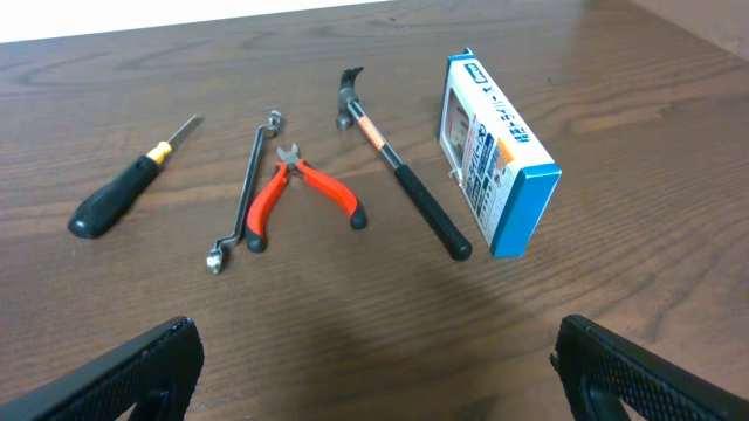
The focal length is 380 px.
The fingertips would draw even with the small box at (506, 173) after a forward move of 13.4 cm.
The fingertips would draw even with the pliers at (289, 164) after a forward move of 21.6 cm.
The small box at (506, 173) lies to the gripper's right.
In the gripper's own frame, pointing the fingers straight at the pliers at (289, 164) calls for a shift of 6.6 cm to the left and 2.1 cm down.
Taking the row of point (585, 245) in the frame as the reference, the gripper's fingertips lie below it.
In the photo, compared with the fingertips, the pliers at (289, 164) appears higher.
